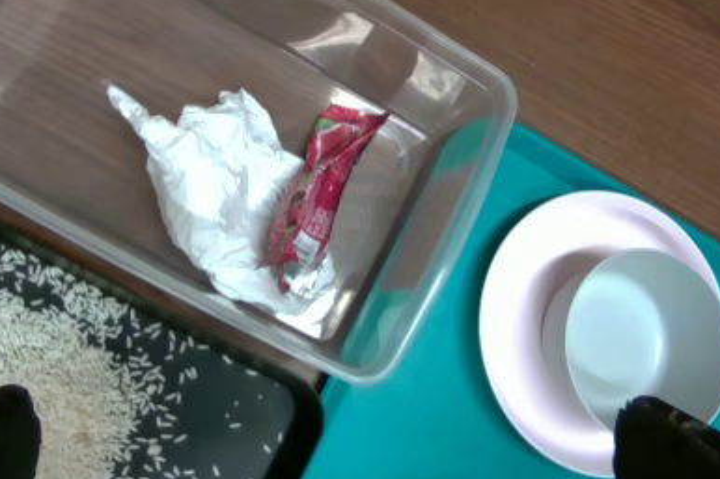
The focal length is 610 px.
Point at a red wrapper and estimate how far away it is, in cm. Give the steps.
Location: (347, 127)
Opposite edges: (292, 184), (338, 204)
Apparent size = √((338 − 292)² + (204 − 184)²) = 50 px
Physical size ≈ 3.1 cm
Distance = focal length × physical size / apparent size = 610 × 3.1 / 50 = 37.8 cm
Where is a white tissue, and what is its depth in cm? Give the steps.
Location: (222, 168)
Opposite edges: (169, 230), (294, 176)
Apparent size = √((294 − 169)² + (230 − 176)²) = 136 px
Physical size ≈ 8.1 cm
Distance = focal length × physical size / apparent size = 610 × 8.1 / 136 = 36.3 cm
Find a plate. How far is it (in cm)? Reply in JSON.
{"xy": [592, 224], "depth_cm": 42.0}
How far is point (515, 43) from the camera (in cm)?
45.0
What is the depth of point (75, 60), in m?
0.381
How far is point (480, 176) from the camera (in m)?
0.318
